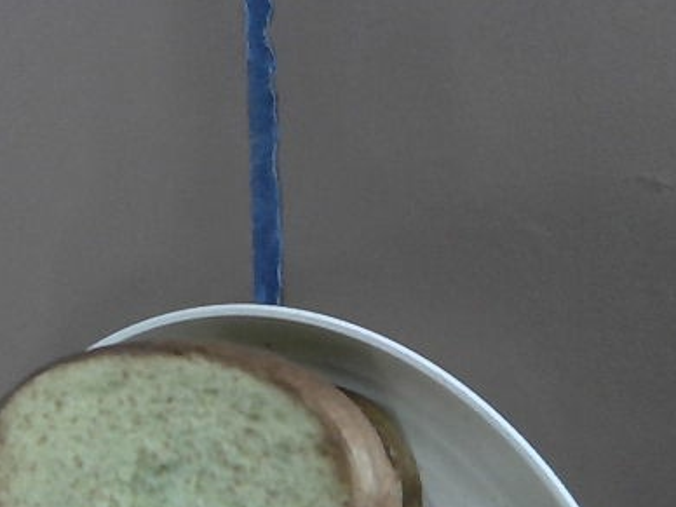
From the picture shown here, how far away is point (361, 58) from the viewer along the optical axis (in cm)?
24.1

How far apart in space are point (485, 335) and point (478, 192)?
0.129ft

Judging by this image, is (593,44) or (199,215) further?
(199,215)

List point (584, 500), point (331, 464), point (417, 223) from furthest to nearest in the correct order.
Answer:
point (417, 223), point (584, 500), point (331, 464)

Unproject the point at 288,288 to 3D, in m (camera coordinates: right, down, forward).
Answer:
(-0.015, 0.010, 0.242)

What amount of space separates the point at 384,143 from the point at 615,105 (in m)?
0.06

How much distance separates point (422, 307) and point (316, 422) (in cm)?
8.6

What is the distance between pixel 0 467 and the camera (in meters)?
0.17

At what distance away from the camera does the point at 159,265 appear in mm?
256

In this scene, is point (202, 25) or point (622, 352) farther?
point (202, 25)

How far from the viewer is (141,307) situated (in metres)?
0.26

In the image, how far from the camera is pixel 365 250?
235 millimetres

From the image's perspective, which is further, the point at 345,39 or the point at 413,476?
the point at 345,39

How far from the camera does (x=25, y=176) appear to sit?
278 millimetres

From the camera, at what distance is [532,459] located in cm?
20.6

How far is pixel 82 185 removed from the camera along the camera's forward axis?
270 mm

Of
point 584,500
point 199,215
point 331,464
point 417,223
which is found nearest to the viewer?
point 331,464

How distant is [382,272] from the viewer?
0.765 ft

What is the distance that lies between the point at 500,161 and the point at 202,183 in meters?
0.09

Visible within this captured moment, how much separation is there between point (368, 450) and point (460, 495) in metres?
0.07

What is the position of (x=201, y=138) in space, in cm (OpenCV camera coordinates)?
(-4.4, -3.7, 25.6)

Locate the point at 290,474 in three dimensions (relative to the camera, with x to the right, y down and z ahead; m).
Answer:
(-0.009, 0.041, 0.149)

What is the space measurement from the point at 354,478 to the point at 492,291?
9.0 cm
